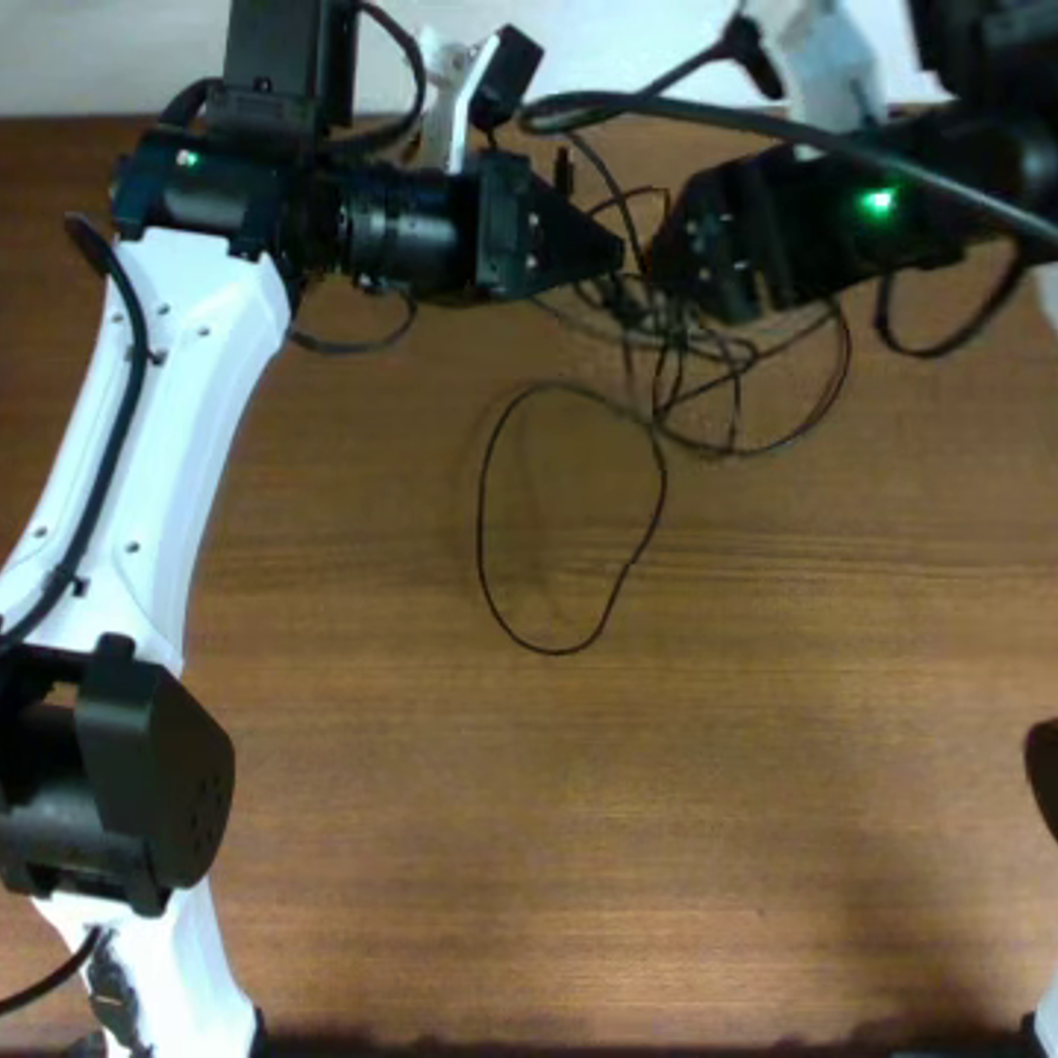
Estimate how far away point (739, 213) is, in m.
0.57
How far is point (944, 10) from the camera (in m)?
0.48
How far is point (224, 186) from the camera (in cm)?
54.4
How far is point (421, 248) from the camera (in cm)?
65.2
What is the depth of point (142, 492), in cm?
49.0
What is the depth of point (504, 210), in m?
0.67
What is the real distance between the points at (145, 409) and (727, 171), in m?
0.26
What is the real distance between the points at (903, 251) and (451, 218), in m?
0.22
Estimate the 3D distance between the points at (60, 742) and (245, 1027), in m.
0.25
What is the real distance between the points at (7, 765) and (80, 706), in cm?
7.6
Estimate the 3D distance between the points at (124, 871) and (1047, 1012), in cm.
45.8
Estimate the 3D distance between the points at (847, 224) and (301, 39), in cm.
25.1
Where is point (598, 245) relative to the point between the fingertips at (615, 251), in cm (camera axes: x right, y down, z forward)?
-1.0, -0.1, -1.1
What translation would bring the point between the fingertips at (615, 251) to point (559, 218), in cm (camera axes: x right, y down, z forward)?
-3.0, -1.2, -2.2
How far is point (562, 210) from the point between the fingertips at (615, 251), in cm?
4.2
